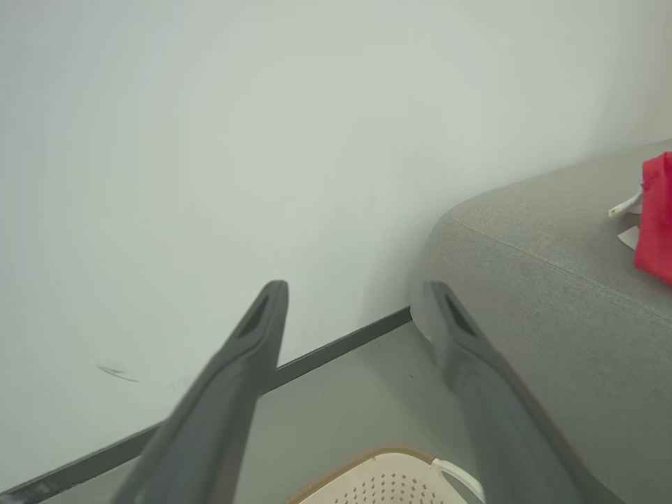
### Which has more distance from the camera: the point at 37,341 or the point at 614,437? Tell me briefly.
The point at 37,341 lies farther out.

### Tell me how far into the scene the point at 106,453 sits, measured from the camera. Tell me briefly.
Around 20.6 in.

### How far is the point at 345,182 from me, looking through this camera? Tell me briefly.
About 21.1 in.

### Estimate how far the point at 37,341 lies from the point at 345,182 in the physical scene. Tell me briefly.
Approximately 17.4 in.

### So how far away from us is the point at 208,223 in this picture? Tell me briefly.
About 18.0 in from the camera.

